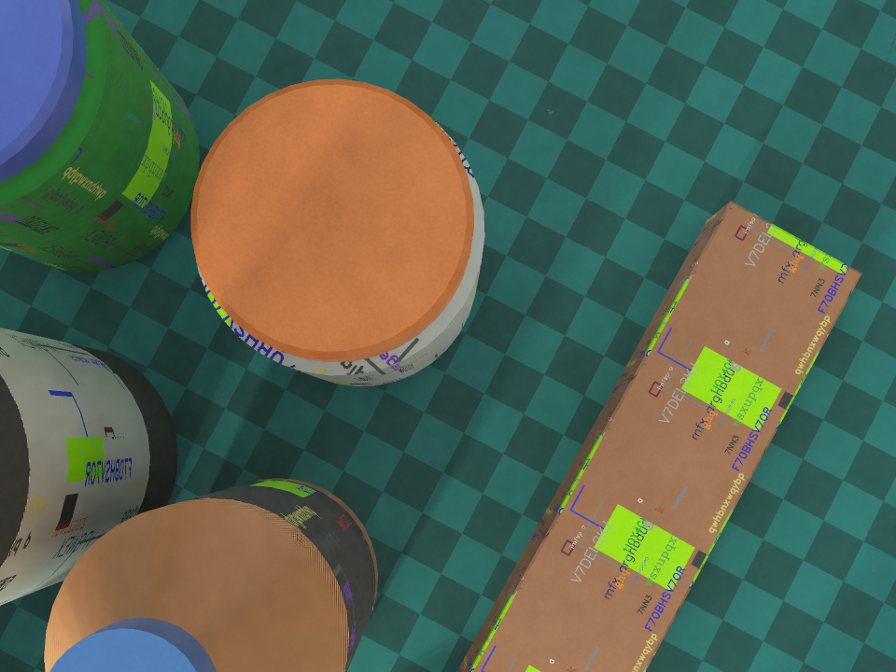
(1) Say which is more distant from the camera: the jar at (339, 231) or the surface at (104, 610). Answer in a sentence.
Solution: Looking at the jar at (339, 231) and the surface at (104, 610), the one further back is the jar at (339, 231).
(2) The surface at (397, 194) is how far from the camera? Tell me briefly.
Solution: The surface at (397, 194) is at a depth of 315mm.
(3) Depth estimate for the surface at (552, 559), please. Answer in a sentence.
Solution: The estimated depth of the surface at (552, 559) from the camera is 385mm.
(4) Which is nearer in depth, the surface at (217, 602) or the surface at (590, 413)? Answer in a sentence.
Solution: Between the surface at (217, 602) and the surface at (590, 413), the one closer to the camera is the surface at (217, 602).
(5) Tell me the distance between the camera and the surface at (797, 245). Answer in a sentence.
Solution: Looking through the camera, the surface at (797, 245) is about 391mm away.
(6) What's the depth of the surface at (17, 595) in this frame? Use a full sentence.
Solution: The camera's distance to the surface at (17, 595) comes out to 317mm.
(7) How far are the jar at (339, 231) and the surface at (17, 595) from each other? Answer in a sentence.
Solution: The real-world distance between the jar at (339, 231) and the surface at (17, 595) is approximately 122mm.
